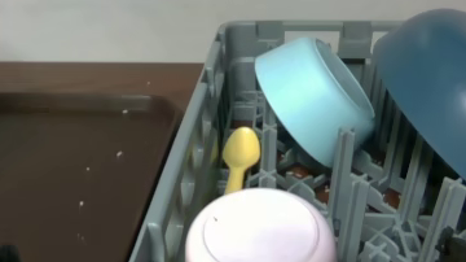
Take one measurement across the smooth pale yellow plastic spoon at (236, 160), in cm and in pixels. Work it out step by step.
Actual size ~ 2.9 cm
Edges: (224, 160), (258, 160)
Size in the image = 258 - 224 = 34 px
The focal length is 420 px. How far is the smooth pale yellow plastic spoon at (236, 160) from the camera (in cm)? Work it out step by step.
Depth = focal length * actual size / size in the image = 420 * 2.9 / 34 = 35.8 cm
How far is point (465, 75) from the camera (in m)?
0.244
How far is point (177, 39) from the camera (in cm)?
61.2
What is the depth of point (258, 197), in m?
0.174
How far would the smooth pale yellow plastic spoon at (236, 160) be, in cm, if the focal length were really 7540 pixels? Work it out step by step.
Depth = focal length * actual size / size in the image = 7540 * 2.9 / 34 = 643.1 cm
